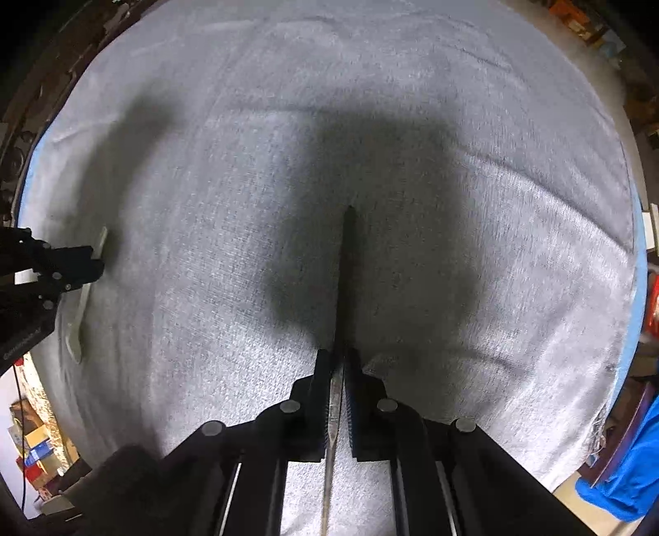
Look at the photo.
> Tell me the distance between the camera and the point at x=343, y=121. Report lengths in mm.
I'd say 113 mm.
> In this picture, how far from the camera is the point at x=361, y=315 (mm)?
I'd say 120 mm.
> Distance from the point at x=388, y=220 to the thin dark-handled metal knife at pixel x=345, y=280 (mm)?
It's about 36 mm.
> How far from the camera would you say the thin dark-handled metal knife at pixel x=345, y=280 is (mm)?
It's roughly 119 mm from the lens.
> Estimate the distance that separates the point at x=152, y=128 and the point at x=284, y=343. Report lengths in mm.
roughly 176 mm
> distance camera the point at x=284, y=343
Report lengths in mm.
About 123 mm from the camera.
